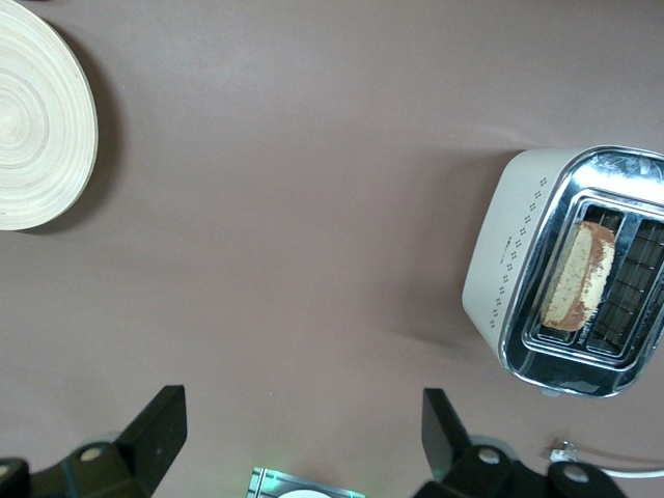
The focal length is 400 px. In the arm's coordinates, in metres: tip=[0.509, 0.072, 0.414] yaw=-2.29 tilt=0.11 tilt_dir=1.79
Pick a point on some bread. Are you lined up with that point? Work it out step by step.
Bread: pixel (580, 274)
Going straight down, the gripper lands at: (342, 233)
Gap right in the image ≈ 0.217 m
Gap up in the image ≈ -0.002 m
Image right, in the arm's axes = (cos(yaw), sin(yaw)) = (cos(-2.29), sin(-2.29)) = (-0.659, -0.752)
Image up, in the arm's axes = (-sin(yaw), cos(yaw)) = (0.752, -0.659)
Move = gap right * image right + gap up * image up = 0.217 * (-0.659, -0.752) + (-0.002) * (0.752, -0.659) = (-0.145, -0.162) m
Goal = tip + move = (0.509, 0.072) + (-0.145, -0.162) = (0.364, -0.090) m
Length of the move = sqrt((-0.145)^2 + (-0.162)^2) = 0.217 m
Lined up (within 0.02 m)? 0.217 >= 0.02, so no
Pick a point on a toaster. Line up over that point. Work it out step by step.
Toaster: pixel (529, 249)
Going straight down, the gripper lands at: (342, 233)
Gap right in the image ≈ 0.189 m
Gap up in the image ≈ 0.012 m, ignoring height (the point only appears below the landing spot because of the viewpoint)
Image right, in the arm's axes = (cos(yaw), sin(yaw)) = (cos(-2.29), sin(-2.29)) = (-0.659, -0.752)
Image up, in the arm's axes = (-sin(yaw), cos(yaw)) = (0.752, -0.659)
Move = gap right * image right + gap up * image up = 0.189 * (-0.659, -0.752) + 0.012 * (0.752, -0.659) = (-0.116, -0.150) m
Goal = tip + move = (0.509, 0.072) + (-0.116, -0.150) = (0.393, -0.078) m
Length of the move = sqrt((-0.116)^2 + (-0.150)^2) = 0.190 m
Lined up before the move (within 0.02 m)? 0.190 >= 0.02, so no
